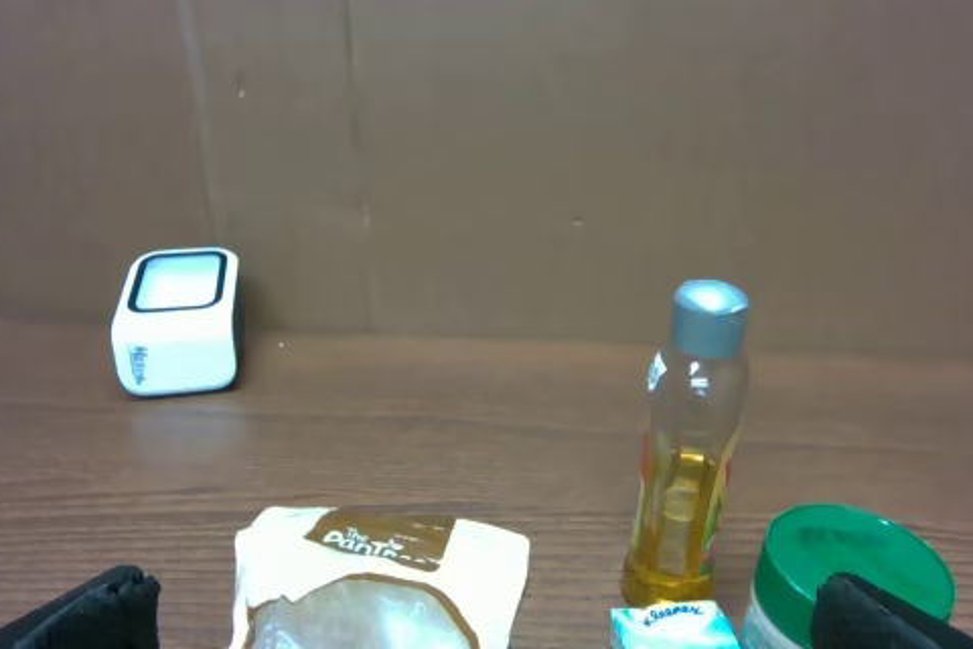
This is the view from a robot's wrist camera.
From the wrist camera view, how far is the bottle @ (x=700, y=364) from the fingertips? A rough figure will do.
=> 20 centimetres
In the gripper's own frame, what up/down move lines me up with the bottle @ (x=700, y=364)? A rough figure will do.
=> down by 4 centimetres
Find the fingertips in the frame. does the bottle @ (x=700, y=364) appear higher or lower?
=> higher
